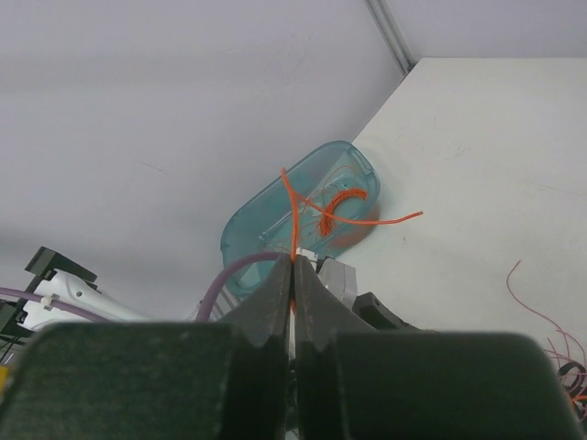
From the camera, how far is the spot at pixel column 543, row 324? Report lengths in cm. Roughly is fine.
Close to 44 centimetres.
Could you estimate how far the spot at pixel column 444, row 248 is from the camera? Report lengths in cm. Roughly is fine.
I'd estimate 57 centimetres.
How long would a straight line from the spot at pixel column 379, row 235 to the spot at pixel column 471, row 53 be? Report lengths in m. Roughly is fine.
I get 0.46 metres.
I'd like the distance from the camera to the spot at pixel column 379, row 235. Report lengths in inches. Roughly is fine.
It's about 26 inches away.
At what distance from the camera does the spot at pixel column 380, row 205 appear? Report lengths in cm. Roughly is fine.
Roughly 70 centimetres from the viewpoint.
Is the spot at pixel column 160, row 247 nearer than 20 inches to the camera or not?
Nope
